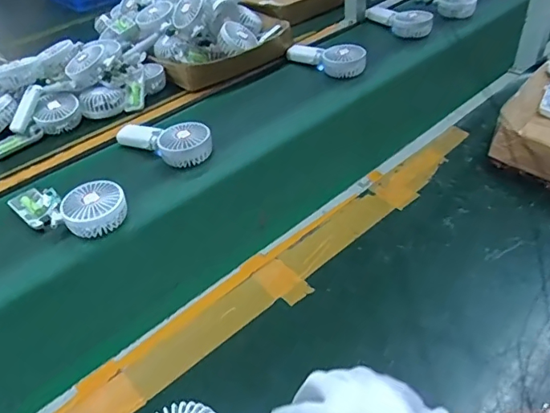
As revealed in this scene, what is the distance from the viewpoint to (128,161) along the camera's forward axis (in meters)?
0.84

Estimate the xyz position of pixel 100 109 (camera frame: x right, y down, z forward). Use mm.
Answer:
(-336, -187, 936)

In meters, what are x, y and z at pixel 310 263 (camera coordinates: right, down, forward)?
(0.044, 0.071, 0.636)

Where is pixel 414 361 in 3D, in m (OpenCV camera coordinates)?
(0.143, 0.158, 0.525)

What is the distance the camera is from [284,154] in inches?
29.56

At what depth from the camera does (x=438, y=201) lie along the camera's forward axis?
703 mm

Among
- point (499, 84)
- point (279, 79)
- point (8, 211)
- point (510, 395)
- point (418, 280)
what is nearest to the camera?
point (510, 395)

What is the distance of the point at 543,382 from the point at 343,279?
22.5 cm

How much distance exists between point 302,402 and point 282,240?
0.29 m

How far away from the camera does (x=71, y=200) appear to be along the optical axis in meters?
0.70

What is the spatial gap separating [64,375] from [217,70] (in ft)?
2.06

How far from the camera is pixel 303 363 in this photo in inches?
21.09

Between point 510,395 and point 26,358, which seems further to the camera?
point 26,358

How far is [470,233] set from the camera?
2.159ft

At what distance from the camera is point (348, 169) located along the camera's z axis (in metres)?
0.79

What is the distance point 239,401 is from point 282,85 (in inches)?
28.80

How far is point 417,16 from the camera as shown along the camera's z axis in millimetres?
1127

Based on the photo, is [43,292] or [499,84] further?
[499,84]

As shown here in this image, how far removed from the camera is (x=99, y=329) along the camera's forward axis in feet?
2.25

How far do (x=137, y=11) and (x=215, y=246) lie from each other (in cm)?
62.4

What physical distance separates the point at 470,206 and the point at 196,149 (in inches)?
16.67

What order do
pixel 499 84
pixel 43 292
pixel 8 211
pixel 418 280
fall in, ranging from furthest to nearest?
pixel 499 84
pixel 8 211
pixel 43 292
pixel 418 280

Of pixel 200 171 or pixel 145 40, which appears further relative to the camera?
pixel 145 40
